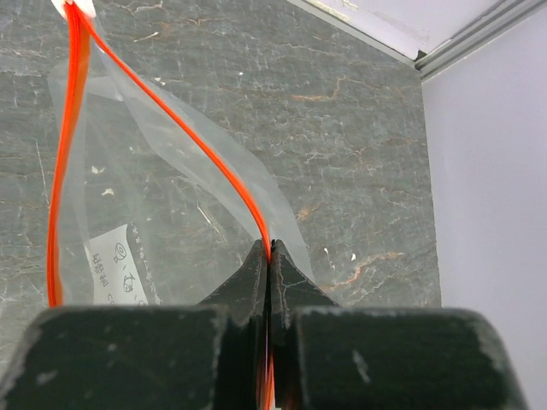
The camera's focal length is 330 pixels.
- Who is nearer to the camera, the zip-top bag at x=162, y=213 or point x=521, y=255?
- the zip-top bag at x=162, y=213
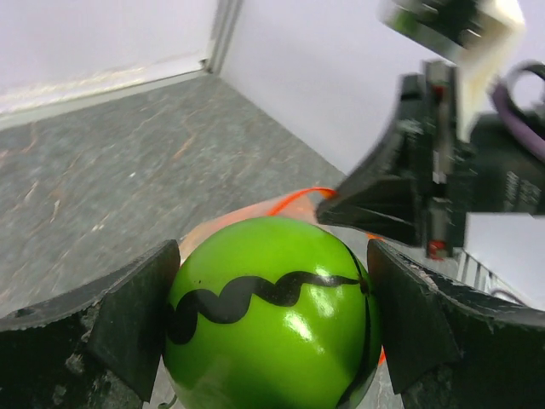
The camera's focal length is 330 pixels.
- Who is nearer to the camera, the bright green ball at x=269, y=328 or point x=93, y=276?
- the bright green ball at x=269, y=328
